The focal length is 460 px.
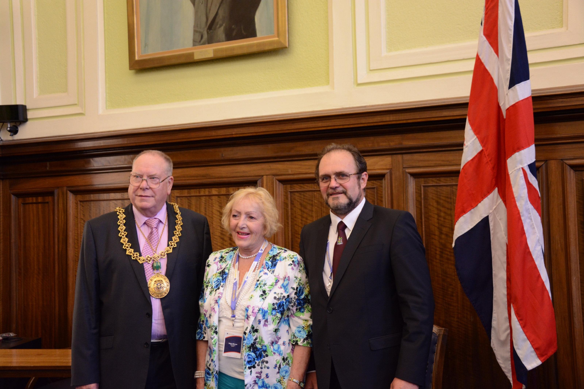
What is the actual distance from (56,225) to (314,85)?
2.54 meters

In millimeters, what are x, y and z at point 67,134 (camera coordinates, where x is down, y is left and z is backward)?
(-520, 1951, -4020)

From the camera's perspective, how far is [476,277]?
94.3 inches

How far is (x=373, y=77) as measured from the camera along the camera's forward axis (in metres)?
3.28

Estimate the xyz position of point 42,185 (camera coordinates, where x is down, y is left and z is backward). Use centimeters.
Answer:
(-8, 221, -410)

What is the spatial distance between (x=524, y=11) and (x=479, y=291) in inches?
72.3

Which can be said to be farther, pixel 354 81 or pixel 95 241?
pixel 354 81

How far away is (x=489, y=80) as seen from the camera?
2.43 meters

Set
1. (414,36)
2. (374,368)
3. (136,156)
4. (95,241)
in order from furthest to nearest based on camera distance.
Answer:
(136,156) → (414,36) → (95,241) → (374,368)

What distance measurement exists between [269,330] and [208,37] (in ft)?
8.04

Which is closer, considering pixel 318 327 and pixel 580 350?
pixel 318 327

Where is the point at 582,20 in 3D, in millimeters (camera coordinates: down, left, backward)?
(-1063, -1775, -2830)

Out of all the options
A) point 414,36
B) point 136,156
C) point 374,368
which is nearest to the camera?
point 374,368

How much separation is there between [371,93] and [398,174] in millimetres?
612

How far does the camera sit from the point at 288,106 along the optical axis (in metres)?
3.47

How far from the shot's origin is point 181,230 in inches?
106

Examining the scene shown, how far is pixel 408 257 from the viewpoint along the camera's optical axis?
2143mm

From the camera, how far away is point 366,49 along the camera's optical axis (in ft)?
10.9

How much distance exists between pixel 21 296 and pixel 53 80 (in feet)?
6.39

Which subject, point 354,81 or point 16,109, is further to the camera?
point 16,109

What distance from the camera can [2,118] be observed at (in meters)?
4.05

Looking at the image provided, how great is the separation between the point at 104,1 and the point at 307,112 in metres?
2.15

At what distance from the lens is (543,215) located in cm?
287
